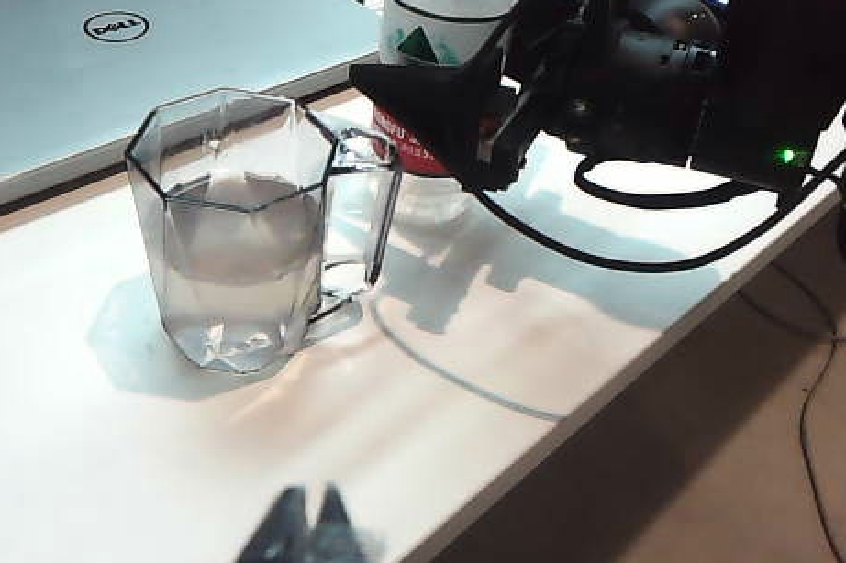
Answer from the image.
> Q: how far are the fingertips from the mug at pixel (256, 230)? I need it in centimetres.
roughly 21.2 cm
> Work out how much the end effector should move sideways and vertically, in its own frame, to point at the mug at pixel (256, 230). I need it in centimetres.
4.2 cm left / 8.1 cm down
